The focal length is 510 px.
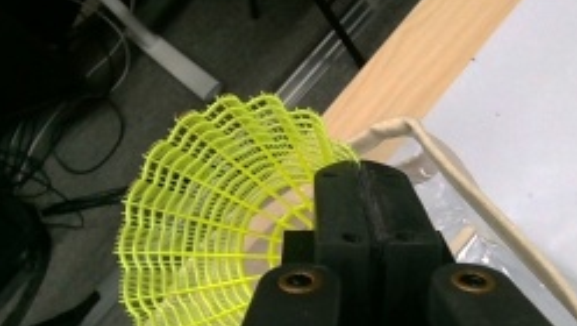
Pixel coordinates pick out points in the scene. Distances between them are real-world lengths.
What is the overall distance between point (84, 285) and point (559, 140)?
1.317 metres

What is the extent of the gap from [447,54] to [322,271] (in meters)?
0.431

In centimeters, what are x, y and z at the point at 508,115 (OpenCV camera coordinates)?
(17.4, -3.8, 39.1)

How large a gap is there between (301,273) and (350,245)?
12 mm

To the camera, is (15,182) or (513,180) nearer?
(513,180)

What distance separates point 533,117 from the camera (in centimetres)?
38.1

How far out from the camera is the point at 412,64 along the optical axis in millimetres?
479

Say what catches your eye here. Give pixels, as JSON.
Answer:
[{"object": "shuttlecock", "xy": [215, 229]}]

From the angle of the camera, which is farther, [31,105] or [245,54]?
[31,105]

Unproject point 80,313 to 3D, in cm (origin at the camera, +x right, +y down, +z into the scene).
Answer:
(-54.4, 39.5, 133.2)

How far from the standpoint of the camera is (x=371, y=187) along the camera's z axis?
0.381ft

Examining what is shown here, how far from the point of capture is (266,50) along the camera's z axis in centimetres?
148.9

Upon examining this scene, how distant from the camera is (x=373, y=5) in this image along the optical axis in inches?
54.37

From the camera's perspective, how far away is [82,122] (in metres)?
1.690

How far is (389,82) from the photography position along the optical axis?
0.481 meters

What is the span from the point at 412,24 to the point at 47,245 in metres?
1.354

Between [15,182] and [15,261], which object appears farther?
[15,182]

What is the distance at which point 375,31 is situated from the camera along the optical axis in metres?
1.342
